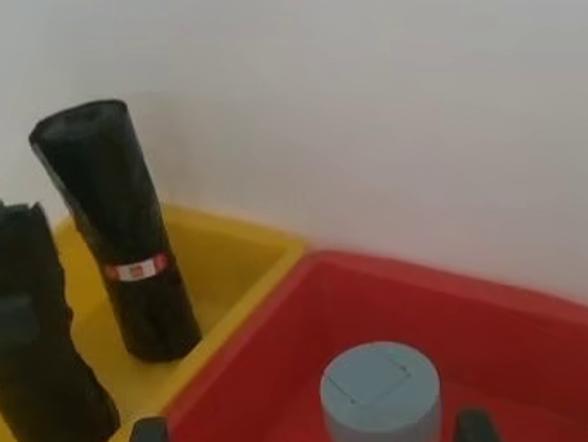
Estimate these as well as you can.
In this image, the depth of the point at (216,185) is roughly 0.424 m.
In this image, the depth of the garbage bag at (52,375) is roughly 0.310 m.
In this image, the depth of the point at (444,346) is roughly 0.359 m.
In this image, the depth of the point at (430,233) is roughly 0.354 m.
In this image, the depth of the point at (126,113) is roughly 0.358 m.
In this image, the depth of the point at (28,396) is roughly 0.309 m.
